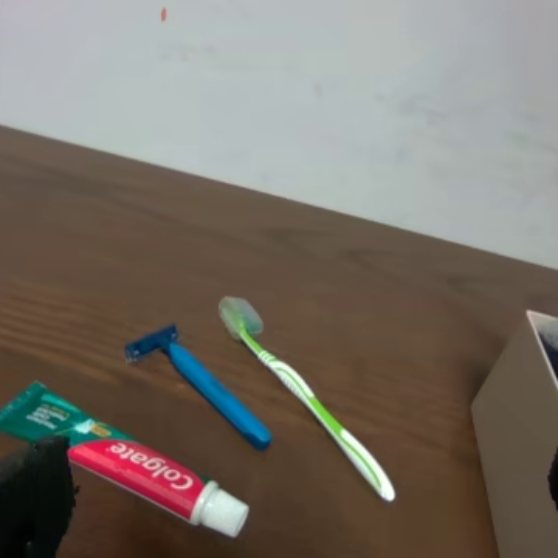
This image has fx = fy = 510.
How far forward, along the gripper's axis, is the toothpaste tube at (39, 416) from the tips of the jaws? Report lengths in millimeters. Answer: 142 mm
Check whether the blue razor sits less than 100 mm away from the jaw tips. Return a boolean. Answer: false
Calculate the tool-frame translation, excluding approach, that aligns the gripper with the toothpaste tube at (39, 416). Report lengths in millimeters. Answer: left by 144 mm, then down by 115 mm
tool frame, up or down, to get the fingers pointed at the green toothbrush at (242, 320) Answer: down
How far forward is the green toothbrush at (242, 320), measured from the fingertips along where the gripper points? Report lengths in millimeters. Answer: 260 mm
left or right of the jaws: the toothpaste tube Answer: left
